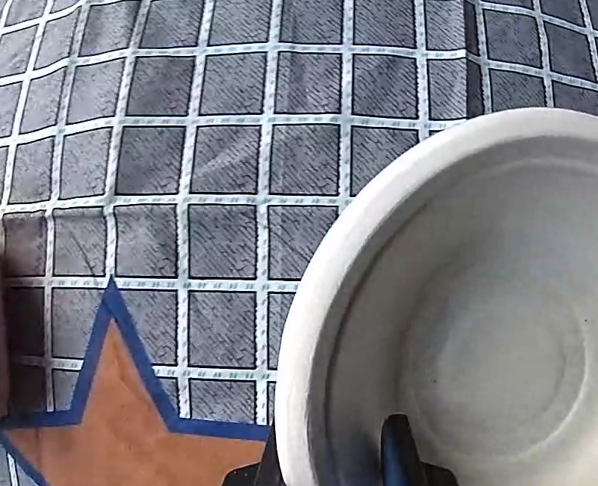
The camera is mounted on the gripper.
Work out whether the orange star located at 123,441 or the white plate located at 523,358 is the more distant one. The orange star.
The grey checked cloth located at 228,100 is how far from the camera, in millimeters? Around 231 mm.
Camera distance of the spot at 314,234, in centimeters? Around 22.0 cm.
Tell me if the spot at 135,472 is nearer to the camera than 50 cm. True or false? True.
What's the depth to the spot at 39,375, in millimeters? Around 223 mm.
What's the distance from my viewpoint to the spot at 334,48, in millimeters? Around 230 mm.
